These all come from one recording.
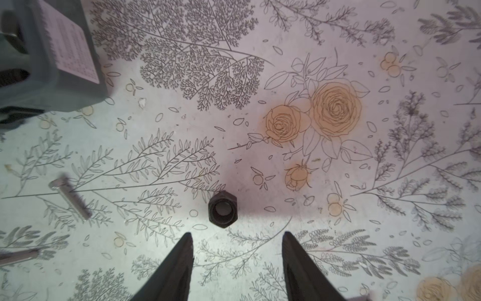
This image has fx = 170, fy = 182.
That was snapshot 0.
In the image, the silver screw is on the left.
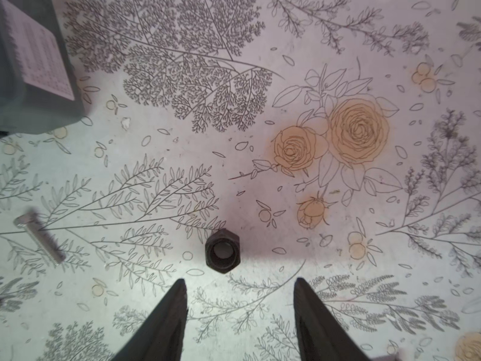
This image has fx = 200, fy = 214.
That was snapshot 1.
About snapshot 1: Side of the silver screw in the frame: left.
